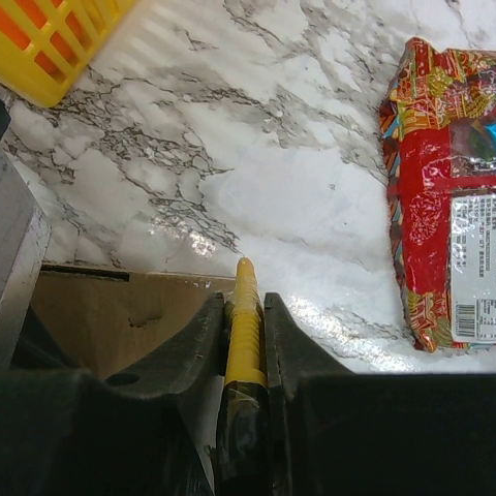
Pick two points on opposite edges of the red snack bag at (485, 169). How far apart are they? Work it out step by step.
Actual size ≈ 19.6 cm
Opposite edges: (485, 52), (485, 345)
Size in pixels = 345 - 52 = 293 px
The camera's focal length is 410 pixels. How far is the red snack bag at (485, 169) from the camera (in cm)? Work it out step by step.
Distance from the camera = focal length · actual size / size in pixels = 410 · 19.6 / 293 = 27.4 cm
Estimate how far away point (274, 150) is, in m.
0.29
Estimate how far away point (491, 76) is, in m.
0.27
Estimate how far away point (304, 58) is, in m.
0.30
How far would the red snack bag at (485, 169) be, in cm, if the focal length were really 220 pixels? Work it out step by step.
Distance from the camera = focal length · actual size / size in pixels = 220 · 19.6 / 293 = 14.7 cm
